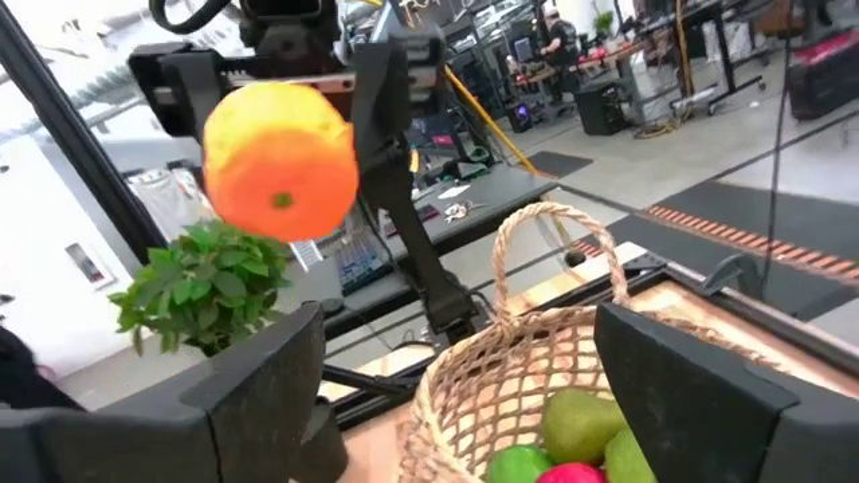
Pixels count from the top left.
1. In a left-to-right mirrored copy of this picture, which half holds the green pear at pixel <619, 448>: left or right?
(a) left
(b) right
(a) left
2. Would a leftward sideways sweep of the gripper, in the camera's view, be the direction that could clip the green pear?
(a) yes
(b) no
(b) no
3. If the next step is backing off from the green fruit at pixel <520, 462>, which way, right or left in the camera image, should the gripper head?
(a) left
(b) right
(a) left
